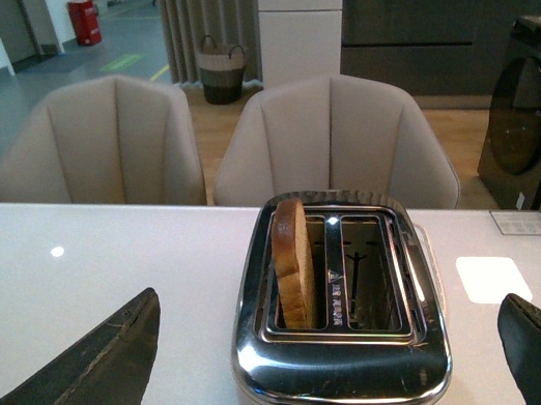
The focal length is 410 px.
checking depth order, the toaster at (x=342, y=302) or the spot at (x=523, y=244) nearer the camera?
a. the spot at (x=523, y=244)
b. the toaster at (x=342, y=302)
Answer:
b.
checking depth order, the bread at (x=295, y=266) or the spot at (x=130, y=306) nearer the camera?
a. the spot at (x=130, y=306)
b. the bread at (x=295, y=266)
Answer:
a.
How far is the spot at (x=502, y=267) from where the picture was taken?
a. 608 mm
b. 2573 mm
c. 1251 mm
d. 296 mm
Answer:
a.
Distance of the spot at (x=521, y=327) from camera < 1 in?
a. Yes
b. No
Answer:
b.
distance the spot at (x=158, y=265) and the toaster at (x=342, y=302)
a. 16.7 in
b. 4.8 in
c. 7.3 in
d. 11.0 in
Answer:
a.
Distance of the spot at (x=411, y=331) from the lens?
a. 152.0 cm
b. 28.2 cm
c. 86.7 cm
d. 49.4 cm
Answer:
b.
